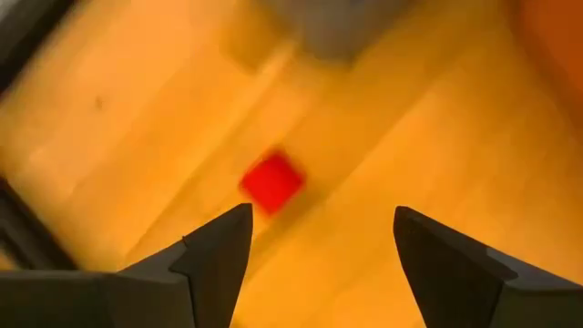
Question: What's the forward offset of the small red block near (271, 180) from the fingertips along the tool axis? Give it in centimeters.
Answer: 9.3

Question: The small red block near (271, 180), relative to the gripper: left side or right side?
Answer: left

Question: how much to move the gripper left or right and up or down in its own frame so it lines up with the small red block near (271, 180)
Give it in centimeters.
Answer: left: 2.6, down: 2.4

